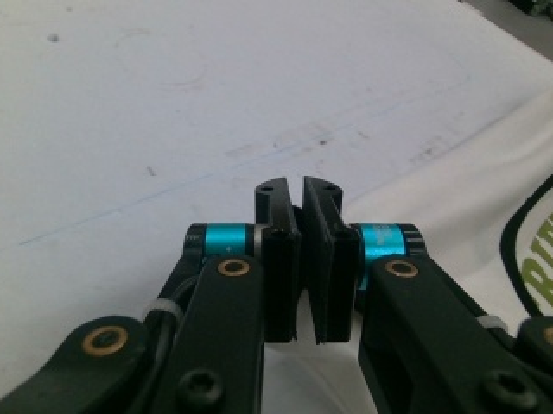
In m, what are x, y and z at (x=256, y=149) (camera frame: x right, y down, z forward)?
(-0.010, -0.028, 0.184)

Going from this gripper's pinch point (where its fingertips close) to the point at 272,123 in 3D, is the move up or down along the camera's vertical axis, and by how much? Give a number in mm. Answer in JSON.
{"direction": "up", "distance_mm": 51}

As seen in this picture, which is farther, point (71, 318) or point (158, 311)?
point (71, 318)

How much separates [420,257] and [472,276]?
109mm

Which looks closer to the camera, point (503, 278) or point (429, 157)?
point (503, 278)

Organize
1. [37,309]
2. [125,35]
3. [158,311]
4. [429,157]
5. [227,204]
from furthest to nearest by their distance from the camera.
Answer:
[429,157]
[125,35]
[227,204]
[37,309]
[158,311]

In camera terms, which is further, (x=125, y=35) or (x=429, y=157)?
(x=429, y=157)

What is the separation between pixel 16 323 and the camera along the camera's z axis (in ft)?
0.333

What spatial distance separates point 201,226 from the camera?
0.297 ft

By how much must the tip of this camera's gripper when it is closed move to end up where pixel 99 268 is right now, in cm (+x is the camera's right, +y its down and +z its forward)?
(-6.3, 1.4, 0.7)

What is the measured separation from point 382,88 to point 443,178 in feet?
0.326

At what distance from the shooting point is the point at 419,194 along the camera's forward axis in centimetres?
19.9

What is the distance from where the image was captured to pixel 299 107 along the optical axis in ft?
0.727

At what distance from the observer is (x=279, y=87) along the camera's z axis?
23.0 cm

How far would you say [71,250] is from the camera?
12.0 centimetres

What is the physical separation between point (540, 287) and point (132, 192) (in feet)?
0.629

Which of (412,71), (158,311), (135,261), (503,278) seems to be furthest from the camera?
(412,71)

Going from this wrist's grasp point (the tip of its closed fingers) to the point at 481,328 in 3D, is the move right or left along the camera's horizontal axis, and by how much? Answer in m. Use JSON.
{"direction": "right", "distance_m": 0.026}

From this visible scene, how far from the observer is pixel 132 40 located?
0.208m

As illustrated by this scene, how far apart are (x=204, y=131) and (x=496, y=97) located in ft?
0.979

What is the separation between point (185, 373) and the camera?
49 mm

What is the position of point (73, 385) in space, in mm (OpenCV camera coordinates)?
(-27, 24, 48)

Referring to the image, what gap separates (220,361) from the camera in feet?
0.169

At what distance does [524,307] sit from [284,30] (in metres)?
0.245

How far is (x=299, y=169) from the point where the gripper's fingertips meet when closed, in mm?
76

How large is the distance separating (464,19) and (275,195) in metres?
0.517

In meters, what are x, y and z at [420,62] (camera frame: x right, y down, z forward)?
(0.132, -0.132, 0.347)
